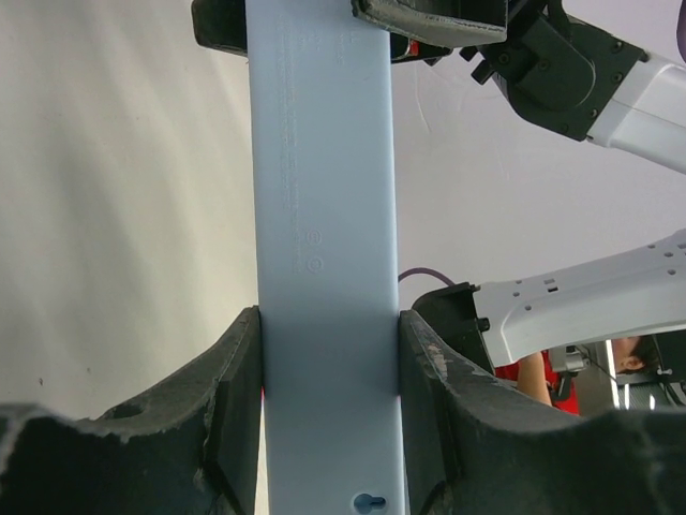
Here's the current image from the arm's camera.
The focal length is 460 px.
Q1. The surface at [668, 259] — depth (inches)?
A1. 14.6

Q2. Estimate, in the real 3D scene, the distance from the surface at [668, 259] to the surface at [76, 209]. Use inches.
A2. 16.3

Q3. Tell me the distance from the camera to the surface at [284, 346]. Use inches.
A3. 5.4

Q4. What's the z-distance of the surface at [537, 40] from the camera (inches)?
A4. 9.7

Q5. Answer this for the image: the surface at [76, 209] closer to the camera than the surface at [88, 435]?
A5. nope

